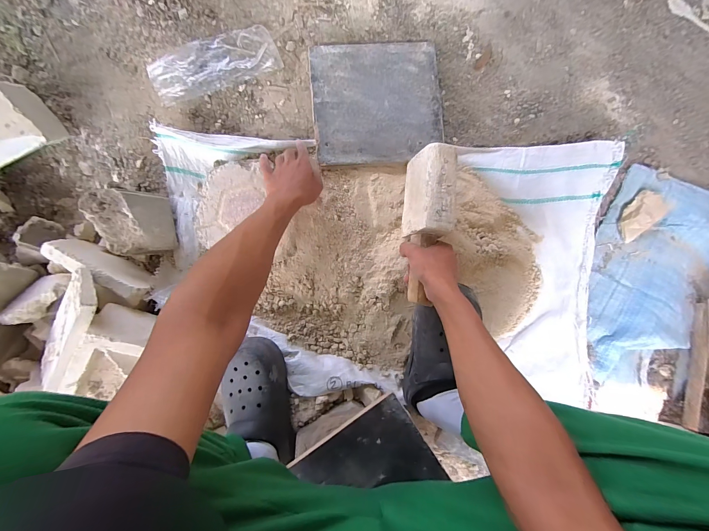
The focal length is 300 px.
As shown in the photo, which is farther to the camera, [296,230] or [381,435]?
[296,230]

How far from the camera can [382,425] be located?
1.601 feet

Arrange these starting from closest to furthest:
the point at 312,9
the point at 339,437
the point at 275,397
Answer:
the point at 339,437 < the point at 275,397 < the point at 312,9

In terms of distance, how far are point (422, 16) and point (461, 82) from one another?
0.148 m

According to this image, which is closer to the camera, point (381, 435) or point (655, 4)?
point (381, 435)

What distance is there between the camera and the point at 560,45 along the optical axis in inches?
23.65

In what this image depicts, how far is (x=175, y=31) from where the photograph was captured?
0.572 metres

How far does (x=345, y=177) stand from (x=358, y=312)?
0.263 m

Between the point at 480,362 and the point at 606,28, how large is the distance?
0.725 meters

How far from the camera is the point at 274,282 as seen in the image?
0.597 meters

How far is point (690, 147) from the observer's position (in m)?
0.604

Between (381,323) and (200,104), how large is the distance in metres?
0.551

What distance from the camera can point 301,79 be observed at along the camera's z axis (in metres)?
0.603

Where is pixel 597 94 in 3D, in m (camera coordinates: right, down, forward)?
(0.483, -0.339, 0.600)

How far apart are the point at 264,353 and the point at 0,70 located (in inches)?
28.38

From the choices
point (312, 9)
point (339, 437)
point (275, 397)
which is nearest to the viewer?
point (339, 437)

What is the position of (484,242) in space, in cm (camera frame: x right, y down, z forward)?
(25.0, -4.5, 57.9)

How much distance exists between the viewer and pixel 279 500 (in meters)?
0.308

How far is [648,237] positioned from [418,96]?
0.545 m

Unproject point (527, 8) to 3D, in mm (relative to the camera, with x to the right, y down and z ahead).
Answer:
(340, -507, 596)

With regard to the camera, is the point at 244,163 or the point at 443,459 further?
the point at 443,459

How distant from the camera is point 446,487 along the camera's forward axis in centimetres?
40.6

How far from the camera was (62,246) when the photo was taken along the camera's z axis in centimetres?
50.7
